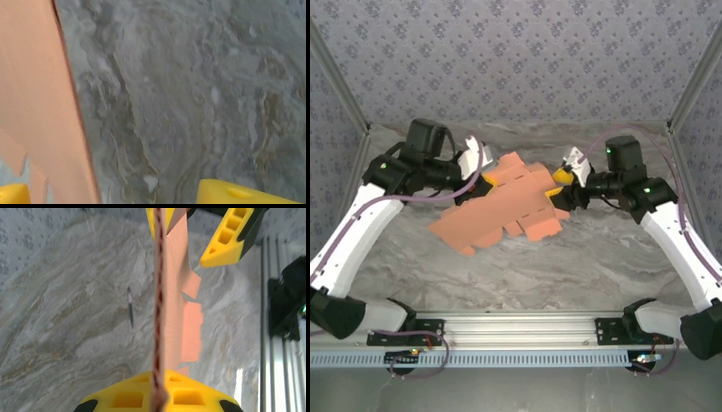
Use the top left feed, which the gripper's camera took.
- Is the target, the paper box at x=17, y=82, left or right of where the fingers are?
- left
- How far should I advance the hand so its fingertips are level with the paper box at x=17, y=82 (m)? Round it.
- about 0.09 metres
